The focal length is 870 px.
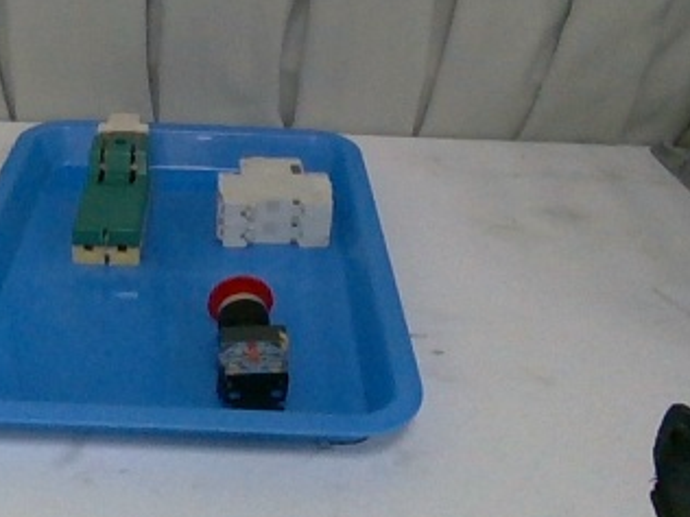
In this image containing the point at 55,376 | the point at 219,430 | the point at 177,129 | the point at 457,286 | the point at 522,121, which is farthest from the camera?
the point at 522,121

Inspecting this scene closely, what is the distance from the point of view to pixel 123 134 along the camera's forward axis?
614mm

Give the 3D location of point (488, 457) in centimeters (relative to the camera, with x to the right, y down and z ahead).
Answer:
(7.1, 10.1, 46.5)

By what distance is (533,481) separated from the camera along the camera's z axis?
0.457 meters

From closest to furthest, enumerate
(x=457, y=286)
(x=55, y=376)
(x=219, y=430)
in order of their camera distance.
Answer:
(x=219, y=430)
(x=55, y=376)
(x=457, y=286)

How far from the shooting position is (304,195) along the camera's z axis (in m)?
0.597

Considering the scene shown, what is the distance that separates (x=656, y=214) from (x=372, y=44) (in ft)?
0.823

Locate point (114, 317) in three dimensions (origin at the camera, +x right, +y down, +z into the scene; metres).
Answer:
(-0.139, 0.036, 0.516)

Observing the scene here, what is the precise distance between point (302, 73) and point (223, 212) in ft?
0.543

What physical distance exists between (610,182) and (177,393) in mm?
427

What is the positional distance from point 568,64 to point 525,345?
272 millimetres

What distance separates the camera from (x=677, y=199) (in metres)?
0.726

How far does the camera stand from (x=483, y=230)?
2.148ft

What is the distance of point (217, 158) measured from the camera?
0.679m

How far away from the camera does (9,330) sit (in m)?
0.494

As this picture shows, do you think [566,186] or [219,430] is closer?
[219,430]

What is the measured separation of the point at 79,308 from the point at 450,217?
0.286m

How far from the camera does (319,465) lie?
444mm

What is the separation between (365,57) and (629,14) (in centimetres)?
19.9

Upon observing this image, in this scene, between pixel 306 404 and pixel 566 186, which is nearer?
pixel 306 404

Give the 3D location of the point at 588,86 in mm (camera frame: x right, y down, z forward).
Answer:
(192, -139, 728)

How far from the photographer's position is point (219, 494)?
420 mm

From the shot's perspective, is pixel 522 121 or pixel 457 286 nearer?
pixel 457 286
